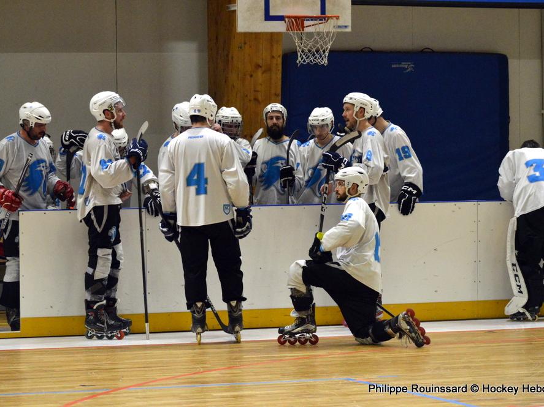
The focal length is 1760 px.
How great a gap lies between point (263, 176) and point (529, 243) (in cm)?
263

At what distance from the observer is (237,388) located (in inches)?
332

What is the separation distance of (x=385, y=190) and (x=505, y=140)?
28.6 feet

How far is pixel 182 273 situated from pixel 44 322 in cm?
110

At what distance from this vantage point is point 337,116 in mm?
20317

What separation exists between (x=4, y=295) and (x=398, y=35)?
9649mm

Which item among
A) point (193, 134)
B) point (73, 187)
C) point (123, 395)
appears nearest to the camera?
point (123, 395)

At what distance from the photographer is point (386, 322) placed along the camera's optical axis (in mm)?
10965

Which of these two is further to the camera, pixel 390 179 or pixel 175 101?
pixel 175 101

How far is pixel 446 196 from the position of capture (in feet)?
70.1

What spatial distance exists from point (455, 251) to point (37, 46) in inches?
298

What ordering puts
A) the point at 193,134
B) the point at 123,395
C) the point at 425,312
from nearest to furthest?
the point at 123,395 → the point at 193,134 → the point at 425,312

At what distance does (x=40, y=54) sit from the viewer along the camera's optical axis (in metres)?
19.8

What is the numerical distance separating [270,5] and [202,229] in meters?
3.75

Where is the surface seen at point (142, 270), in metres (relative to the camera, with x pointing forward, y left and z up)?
(12.46, 0.91, -0.48)

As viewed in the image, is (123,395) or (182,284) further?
(182,284)

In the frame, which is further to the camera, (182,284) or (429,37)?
(429,37)

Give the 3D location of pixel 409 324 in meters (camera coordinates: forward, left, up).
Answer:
(10.74, -0.84, -0.74)

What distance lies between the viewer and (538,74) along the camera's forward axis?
2236 centimetres

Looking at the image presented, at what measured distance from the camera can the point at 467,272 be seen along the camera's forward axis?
13.9 m

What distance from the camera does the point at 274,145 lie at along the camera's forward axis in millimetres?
15297

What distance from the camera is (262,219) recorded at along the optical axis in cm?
1318

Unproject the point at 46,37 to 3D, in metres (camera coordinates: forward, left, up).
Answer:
(19.83, 2.54, 1.87)
